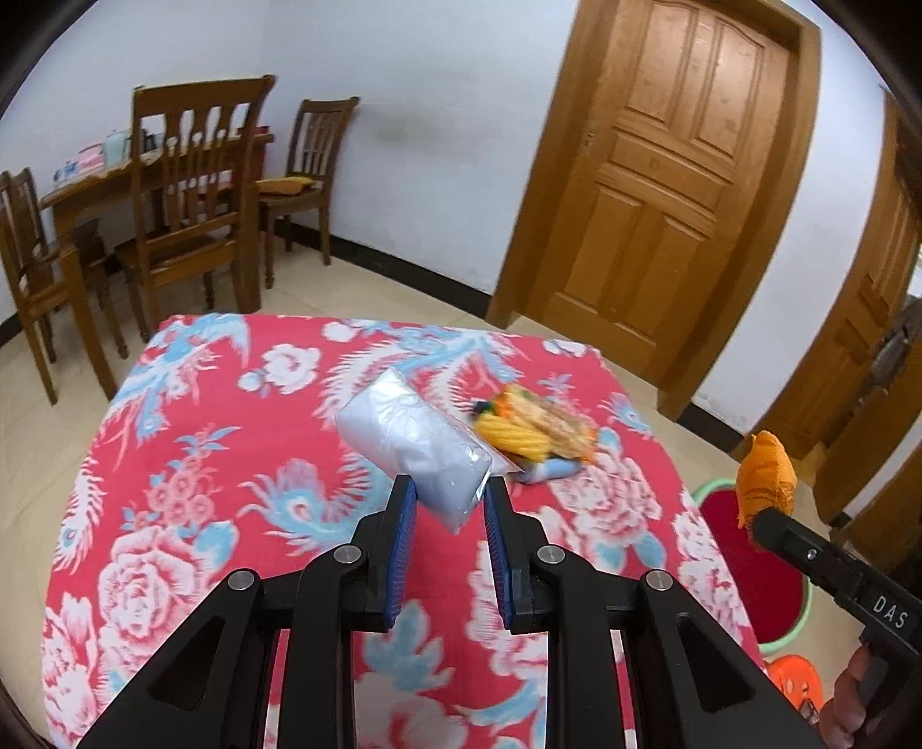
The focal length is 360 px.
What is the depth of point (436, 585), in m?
0.20
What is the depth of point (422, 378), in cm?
34.7
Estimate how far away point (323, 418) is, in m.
0.28
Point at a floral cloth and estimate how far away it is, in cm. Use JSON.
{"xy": [219, 464], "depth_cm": 22.1}
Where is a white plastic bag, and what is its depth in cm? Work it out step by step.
Position in the image: (389, 425)
Edge pixels: (393, 477), (445, 416)
Apparent size = sqrt((445 - 393)^2 + (477 - 416)^2) = 80 px
True size ≈ 3.0 cm
Depth = focal length * true size / apparent size = 360 * 3.0 / 80 = 13.5 cm
